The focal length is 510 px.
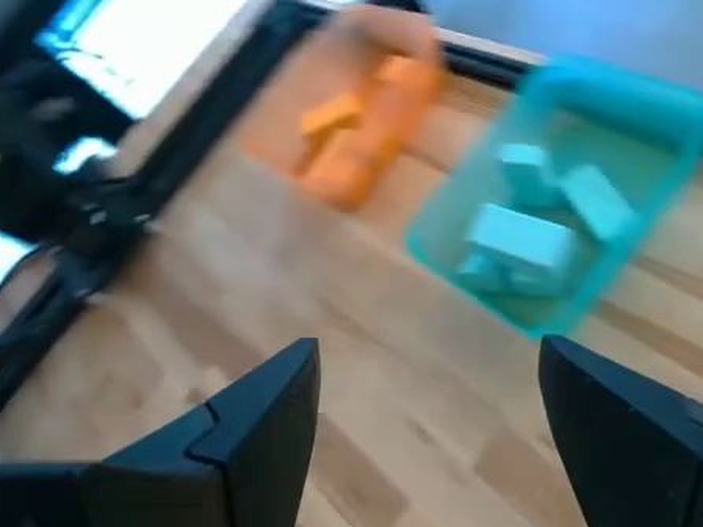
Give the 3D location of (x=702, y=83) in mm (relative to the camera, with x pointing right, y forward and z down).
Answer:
(895, 1229, -460)

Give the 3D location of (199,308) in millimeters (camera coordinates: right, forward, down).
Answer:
(-155, 534, 47)

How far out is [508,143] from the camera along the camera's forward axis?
0.391 metres

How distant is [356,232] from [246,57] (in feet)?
1.094

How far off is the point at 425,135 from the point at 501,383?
0.251 m

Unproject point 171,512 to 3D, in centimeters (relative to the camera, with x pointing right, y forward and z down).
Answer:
(-1.7, 4.8, 2.3)

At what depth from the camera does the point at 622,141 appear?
0.381 metres

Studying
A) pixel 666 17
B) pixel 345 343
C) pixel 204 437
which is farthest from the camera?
pixel 666 17

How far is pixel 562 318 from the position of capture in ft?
1.098

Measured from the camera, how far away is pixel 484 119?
1.514 ft

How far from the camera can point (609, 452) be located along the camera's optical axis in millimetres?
75

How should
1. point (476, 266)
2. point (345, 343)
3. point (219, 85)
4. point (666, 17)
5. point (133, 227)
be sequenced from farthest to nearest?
point (666, 17) → point (219, 85) → point (133, 227) → point (345, 343) → point (476, 266)

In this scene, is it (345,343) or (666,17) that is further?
(666,17)

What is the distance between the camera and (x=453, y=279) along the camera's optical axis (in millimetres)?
387

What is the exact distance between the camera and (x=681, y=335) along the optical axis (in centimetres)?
31.1

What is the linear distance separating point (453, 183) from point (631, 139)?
0.480 feet

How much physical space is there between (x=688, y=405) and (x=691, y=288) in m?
0.306

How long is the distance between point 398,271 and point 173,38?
0.783m

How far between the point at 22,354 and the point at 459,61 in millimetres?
583

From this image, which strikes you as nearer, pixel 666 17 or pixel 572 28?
pixel 666 17

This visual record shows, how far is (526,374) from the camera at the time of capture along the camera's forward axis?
1.144ft

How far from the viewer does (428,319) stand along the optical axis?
0.404 m

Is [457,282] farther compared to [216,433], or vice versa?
[457,282]
